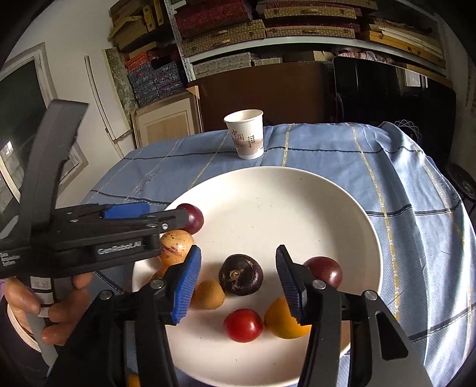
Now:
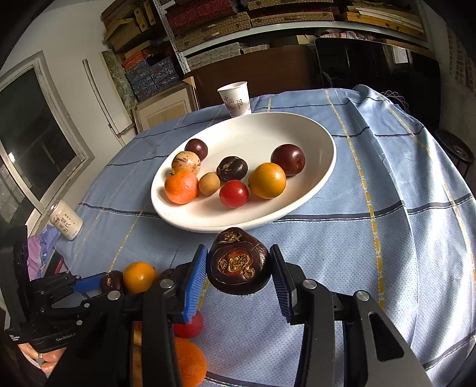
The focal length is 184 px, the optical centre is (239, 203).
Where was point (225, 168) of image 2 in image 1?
[234, 280]
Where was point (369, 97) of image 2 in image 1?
[404, 147]
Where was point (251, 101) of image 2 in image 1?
[264, 135]
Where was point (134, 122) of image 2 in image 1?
[132, 128]
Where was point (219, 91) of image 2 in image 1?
[226, 121]
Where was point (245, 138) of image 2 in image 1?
[258, 203]
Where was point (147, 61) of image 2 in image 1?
[151, 64]
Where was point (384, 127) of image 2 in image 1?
[421, 198]
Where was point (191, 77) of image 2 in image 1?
[195, 87]
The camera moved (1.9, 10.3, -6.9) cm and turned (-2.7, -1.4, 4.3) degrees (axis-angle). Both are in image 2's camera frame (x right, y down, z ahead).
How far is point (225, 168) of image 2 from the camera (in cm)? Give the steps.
Match in image 1: (234, 280)
Lens distortion: too large to triangulate
Depth ≈ 22.5 cm
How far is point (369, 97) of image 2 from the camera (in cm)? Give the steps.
Match in image 1: (404, 147)
Lens distortion: too large to triangulate
Depth ≈ 30.2 cm
